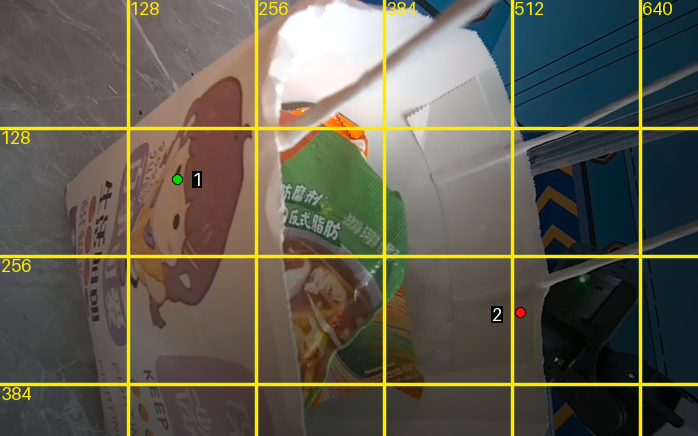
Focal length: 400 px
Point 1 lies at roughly 141 millimeters from the camera.
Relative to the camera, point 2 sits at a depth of 236 millimeters.
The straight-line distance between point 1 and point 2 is 195 millimeters.
